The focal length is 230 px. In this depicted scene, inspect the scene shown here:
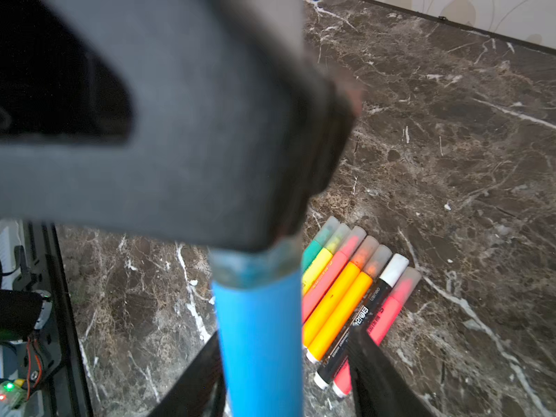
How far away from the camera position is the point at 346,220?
28.7cm

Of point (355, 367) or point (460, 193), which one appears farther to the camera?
point (460, 193)

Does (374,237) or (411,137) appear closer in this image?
(374,237)

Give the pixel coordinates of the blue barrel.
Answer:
(261, 343)

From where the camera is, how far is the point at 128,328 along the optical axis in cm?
32.7

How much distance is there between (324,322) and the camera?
243mm

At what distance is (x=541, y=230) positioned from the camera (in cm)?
21.7

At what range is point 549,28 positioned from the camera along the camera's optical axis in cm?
29.6

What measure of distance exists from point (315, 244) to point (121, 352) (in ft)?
0.943

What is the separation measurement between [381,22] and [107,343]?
63.3 cm

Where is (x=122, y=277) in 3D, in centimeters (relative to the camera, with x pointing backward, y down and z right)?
(-36.5, 9.8, -23.5)

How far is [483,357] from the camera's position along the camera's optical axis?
0.647 feet

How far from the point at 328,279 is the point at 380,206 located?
4.10 inches

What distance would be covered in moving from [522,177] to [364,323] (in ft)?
0.738

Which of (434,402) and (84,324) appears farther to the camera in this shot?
(84,324)

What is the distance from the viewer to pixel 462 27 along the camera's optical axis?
0.344 meters

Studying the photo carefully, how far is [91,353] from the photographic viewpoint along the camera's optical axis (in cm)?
33.1

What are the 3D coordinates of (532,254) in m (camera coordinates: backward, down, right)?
(-0.212, 0.042, 0.244)
